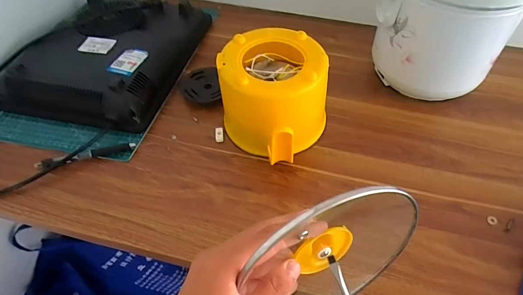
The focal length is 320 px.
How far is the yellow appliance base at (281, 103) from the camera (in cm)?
48.5
